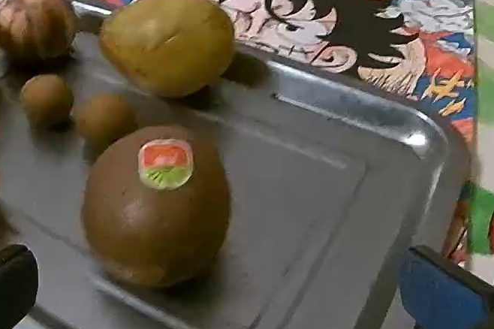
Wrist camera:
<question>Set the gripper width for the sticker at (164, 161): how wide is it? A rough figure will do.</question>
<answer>I'd put it at 2 cm.</answer>
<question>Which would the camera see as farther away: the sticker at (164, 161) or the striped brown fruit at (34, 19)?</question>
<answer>It's the striped brown fruit.</answer>
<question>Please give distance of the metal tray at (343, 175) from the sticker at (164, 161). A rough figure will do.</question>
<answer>About 10 cm, straight-line.</answer>
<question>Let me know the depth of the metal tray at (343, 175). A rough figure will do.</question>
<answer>26 cm from the camera.</answer>
